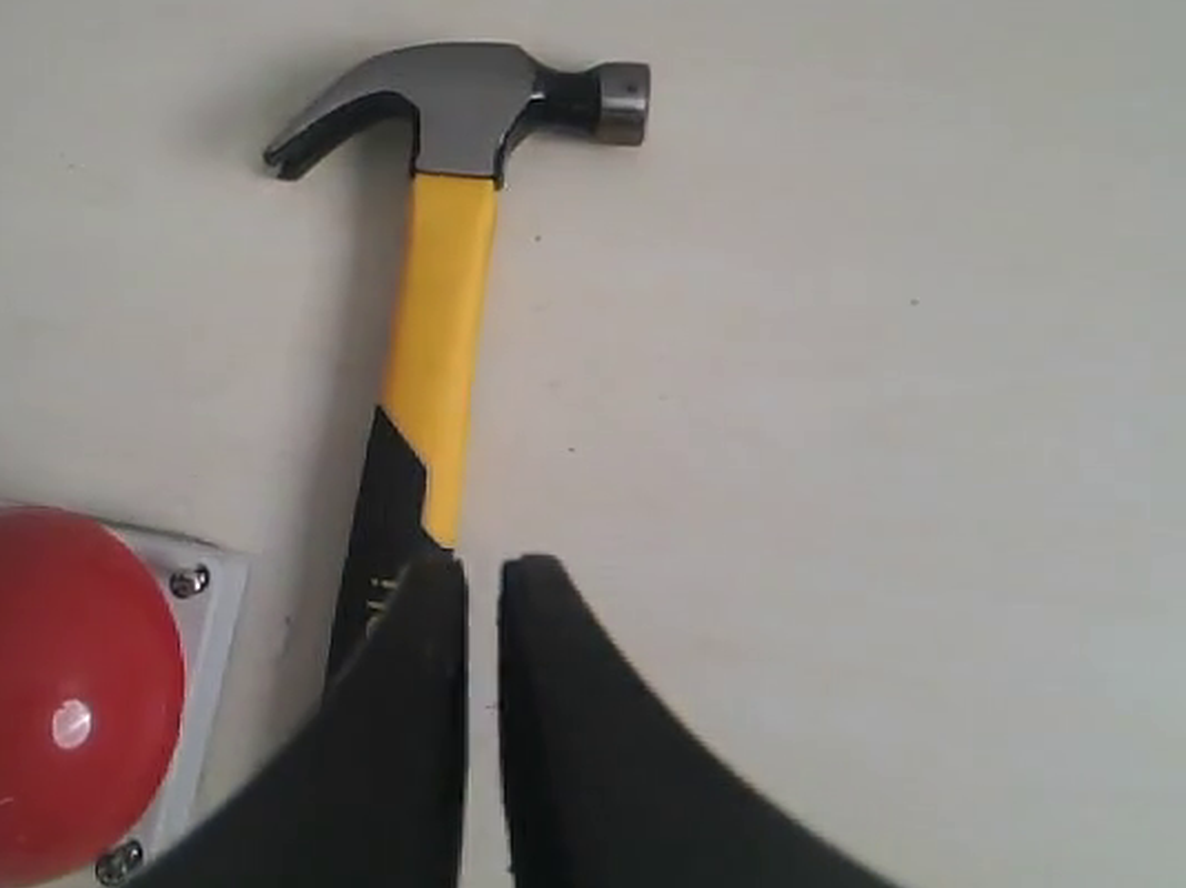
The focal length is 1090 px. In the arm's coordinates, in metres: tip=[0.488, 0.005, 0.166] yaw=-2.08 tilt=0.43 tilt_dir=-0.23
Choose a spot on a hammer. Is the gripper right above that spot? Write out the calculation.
Hammer: at (471, 98)
Going straight down, the gripper lands at: (549, 495)
Offset right in the image ≈ -0.023 m
Offset up in the image ≈ 0.112 m
Image right, in the arm's axes = (cos(yaw), sin(yaw)) = (cos(-2.08), sin(-2.08)) = (-0.487, -0.873)
Image up, in the arm's axes = (-sin(yaw), cos(yaw)) = (0.873, -0.487)
Move = offset right × image right + offset up × image up = -0.023 × (-0.487, -0.873) + 0.112 × (0.873, -0.487) = (0.109, -0.034) m
Goal = tip + move = (0.488, 0.005) + (0.109, -0.034) = (0.597, -0.029) m
Length of the move = √(0.109² + (-0.034)²) = 0.114 m
Lined up (within 0.02 m)? 0.114 ≥ 0.02, so no
